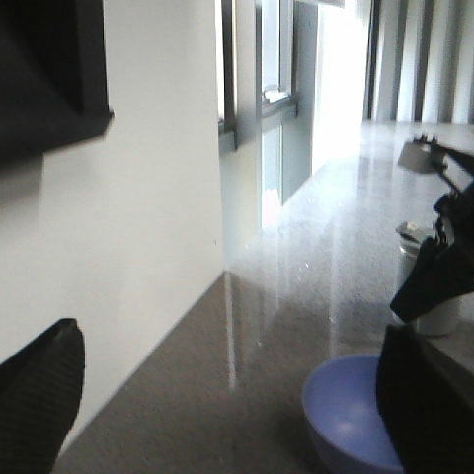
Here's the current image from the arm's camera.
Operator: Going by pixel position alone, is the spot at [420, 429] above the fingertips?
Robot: No.
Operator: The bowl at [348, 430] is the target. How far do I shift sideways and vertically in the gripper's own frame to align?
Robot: Right 11.8 centimetres; down 30.3 centimetres.
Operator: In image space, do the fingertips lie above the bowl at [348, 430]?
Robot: Yes.
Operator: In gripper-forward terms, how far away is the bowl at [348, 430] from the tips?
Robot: 29.0 centimetres.
